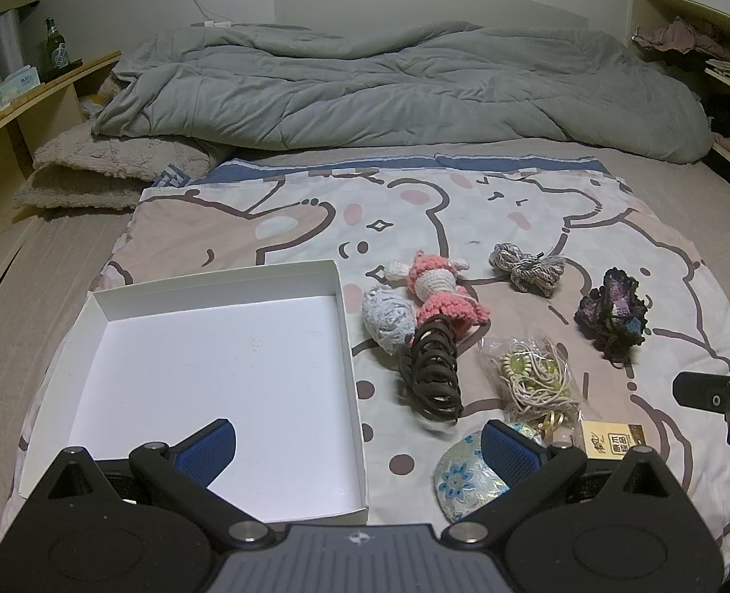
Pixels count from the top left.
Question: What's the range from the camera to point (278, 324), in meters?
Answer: approx. 0.40 meters

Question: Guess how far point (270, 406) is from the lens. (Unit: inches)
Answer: approx. 13 inches

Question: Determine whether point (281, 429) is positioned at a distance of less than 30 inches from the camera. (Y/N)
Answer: Y

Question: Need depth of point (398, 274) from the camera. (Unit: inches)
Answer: approx. 17 inches

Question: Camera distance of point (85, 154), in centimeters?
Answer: approx. 56 centimeters

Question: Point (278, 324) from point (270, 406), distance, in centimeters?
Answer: approx. 10 centimeters

